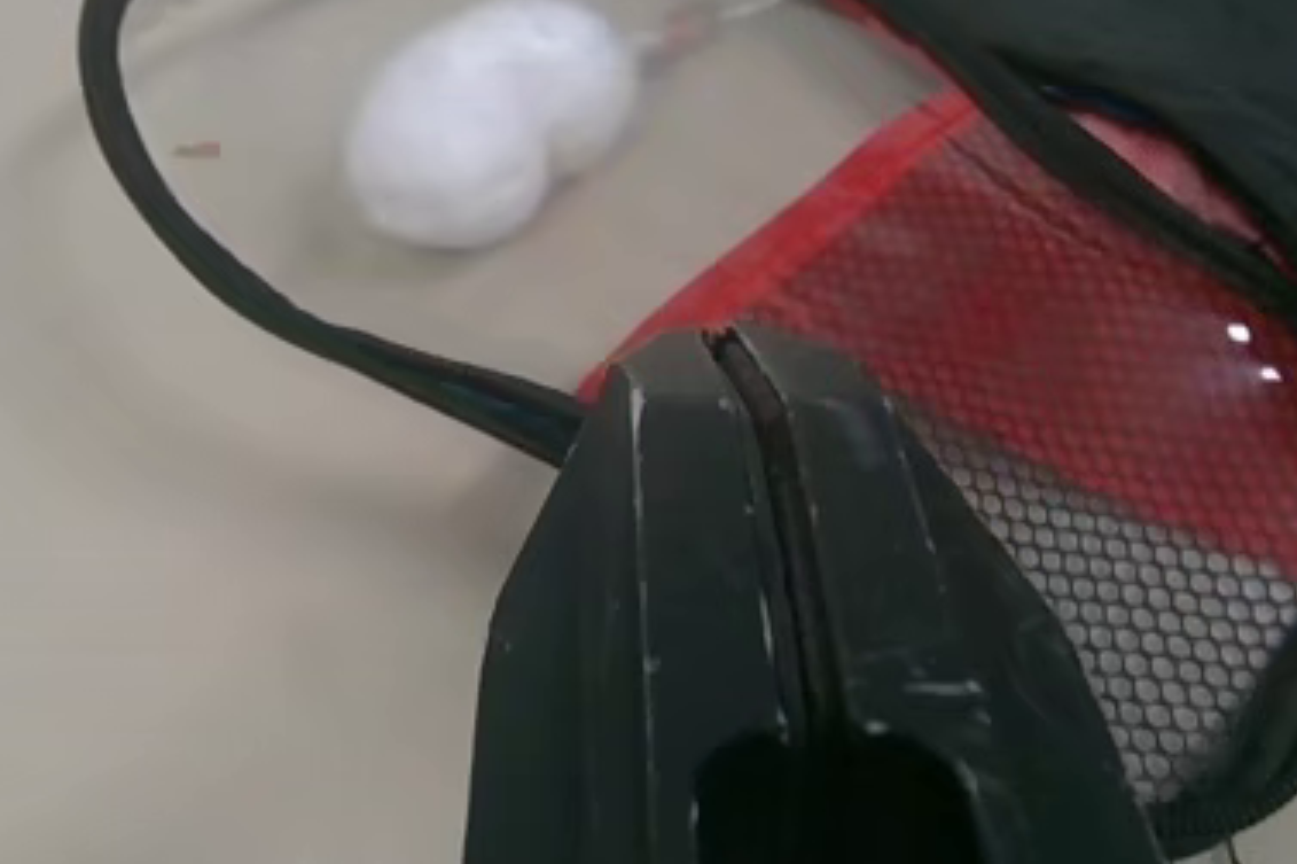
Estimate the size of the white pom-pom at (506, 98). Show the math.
True size ≈ 6.1 cm
Endpoints: (366, 219), (601, 17)
Apparent size = sqrt((601 - 366)^2 + (219 - 17)^2) = 310 px
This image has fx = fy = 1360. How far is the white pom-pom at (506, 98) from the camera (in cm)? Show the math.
Depth = focal length * true size / apparent size = 1360 * 6.1 / 310 = 26.8 cm
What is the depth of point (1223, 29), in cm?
28.8
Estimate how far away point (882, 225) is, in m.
0.24
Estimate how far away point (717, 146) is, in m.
0.27
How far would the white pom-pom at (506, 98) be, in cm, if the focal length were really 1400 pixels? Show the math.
Depth = focal length * true size / apparent size = 1400 * 6.1 / 310 = 27.5 cm
